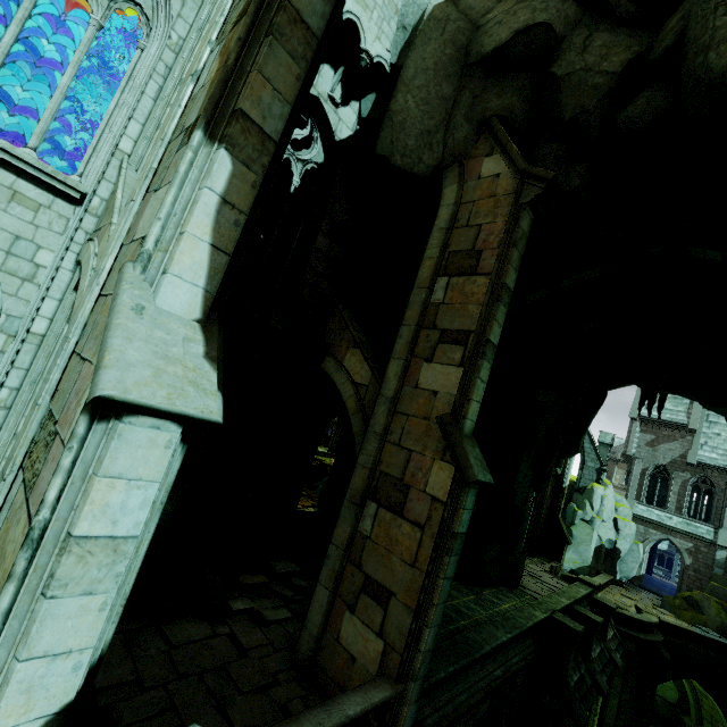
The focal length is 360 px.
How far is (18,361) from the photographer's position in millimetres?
6625

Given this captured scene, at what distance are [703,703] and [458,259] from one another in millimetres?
35497

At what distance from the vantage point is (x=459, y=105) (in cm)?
924

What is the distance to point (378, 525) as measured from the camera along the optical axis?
754cm

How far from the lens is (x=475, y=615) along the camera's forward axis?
12.7 metres

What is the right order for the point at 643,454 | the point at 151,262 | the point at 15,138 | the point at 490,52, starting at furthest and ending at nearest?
1. the point at 643,454
2. the point at 15,138
3. the point at 490,52
4. the point at 151,262

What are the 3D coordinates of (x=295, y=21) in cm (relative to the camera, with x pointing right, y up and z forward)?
(-68, 343, 364)

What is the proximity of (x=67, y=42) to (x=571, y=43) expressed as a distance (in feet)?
45.8

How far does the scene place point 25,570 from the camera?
8.30ft

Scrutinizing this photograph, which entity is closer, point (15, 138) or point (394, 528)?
point (394, 528)

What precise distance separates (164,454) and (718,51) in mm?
9771

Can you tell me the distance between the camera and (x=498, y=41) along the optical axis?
8.80 meters

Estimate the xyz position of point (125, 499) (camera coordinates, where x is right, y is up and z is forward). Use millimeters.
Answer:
(-1798, -1025, 2746)

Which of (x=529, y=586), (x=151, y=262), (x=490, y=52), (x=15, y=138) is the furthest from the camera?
(x=529, y=586)

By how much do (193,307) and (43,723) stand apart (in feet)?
10.6

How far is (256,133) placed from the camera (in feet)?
11.5

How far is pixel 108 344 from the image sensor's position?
2621mm

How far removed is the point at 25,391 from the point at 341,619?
24.2 ft

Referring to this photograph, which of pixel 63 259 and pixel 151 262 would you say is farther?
pixel 63 259

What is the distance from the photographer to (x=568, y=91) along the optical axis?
848cm

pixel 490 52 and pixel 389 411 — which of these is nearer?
pixel 389 411

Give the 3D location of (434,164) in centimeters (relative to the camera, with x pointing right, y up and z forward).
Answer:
(186, 522, 952)

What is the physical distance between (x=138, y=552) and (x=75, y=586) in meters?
0.45
